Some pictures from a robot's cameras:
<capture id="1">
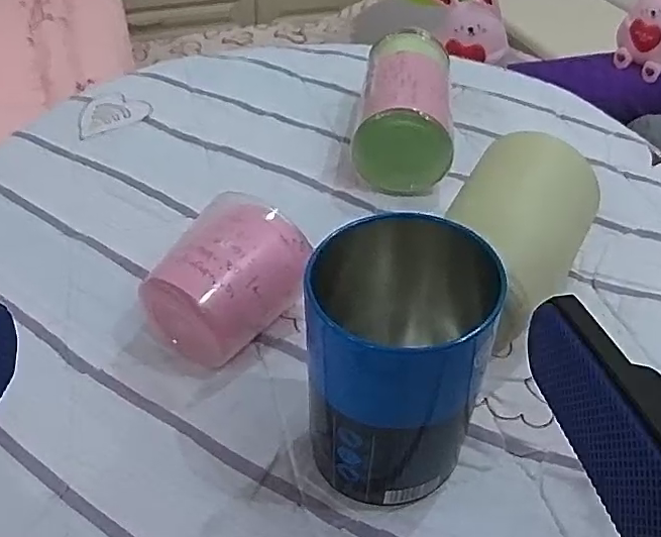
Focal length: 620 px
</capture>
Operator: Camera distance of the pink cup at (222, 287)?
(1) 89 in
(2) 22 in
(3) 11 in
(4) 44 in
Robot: (3)
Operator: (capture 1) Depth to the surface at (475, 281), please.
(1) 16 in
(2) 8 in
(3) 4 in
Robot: (2)
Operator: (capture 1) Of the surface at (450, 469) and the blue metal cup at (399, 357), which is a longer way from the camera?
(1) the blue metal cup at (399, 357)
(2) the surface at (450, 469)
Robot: (2)
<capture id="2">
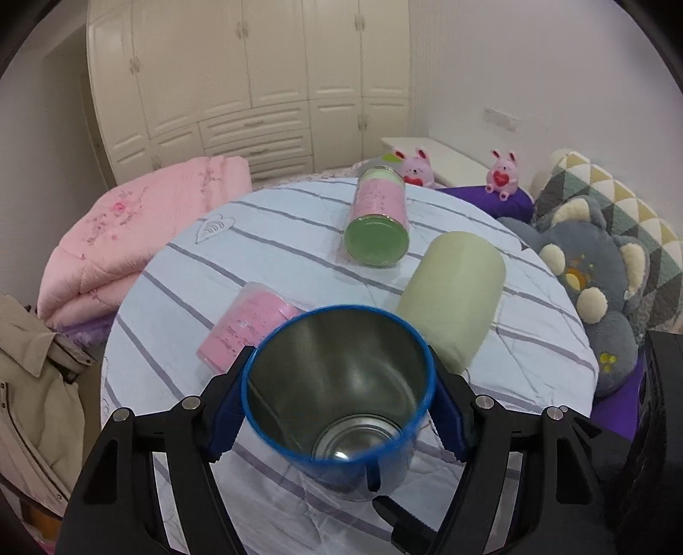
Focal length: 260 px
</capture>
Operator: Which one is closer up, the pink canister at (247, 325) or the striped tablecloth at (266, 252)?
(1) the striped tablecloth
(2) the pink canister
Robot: (2)
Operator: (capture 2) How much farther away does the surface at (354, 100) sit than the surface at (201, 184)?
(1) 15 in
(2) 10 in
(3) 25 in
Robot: (3)
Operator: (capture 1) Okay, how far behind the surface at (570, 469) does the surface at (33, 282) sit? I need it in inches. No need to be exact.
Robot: 3 in.
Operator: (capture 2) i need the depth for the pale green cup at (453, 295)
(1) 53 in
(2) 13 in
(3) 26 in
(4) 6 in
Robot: (4)
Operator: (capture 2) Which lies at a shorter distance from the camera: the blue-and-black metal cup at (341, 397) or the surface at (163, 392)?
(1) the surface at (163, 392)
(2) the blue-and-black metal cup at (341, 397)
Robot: (2)
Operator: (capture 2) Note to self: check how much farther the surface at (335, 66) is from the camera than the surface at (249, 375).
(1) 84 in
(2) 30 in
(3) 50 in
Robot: (3)
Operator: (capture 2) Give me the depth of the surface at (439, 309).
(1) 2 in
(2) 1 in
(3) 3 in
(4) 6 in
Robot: (4)
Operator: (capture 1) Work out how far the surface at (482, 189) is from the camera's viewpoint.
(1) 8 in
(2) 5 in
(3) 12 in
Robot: (3)
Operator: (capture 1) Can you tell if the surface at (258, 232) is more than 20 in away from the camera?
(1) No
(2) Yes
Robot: (1)
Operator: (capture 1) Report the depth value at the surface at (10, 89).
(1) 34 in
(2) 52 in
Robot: (1)
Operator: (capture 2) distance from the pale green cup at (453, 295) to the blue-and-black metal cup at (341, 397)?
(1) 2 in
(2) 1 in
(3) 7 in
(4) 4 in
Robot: (4)
